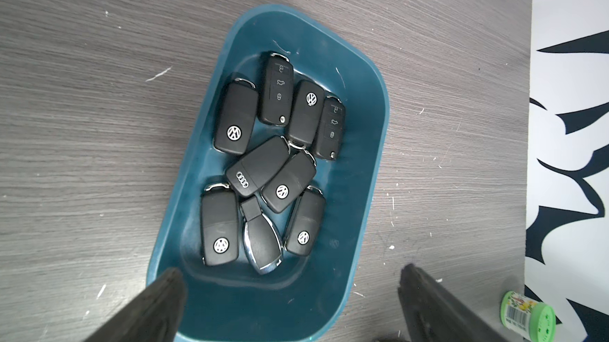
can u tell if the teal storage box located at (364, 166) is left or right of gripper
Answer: Right, no doubt.
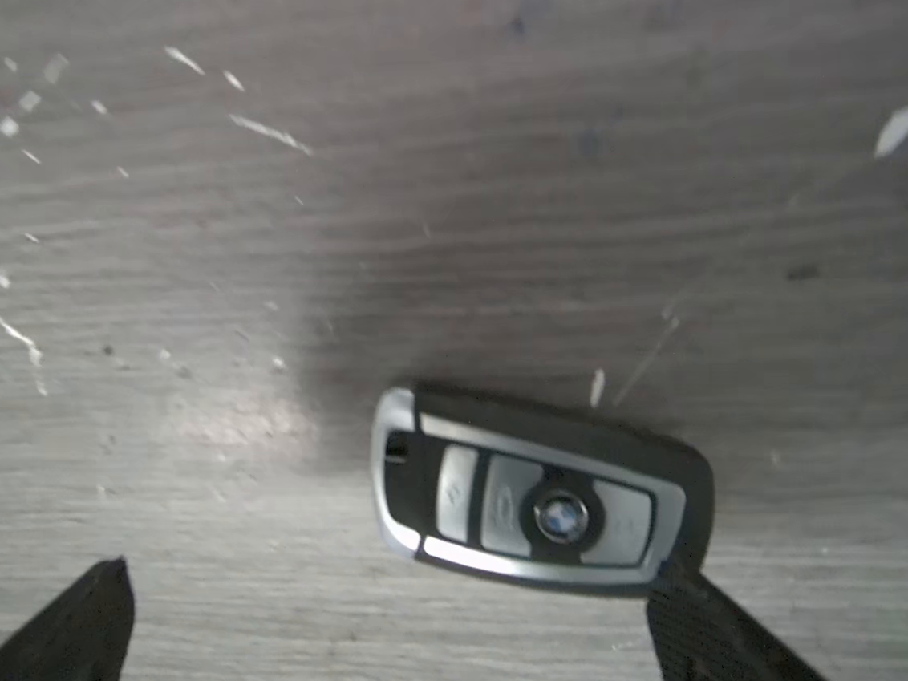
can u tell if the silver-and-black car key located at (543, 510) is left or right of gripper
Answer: Right, no doubt.
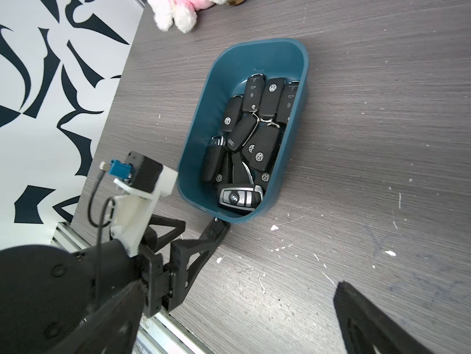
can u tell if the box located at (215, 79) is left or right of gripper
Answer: Left, no doubt.
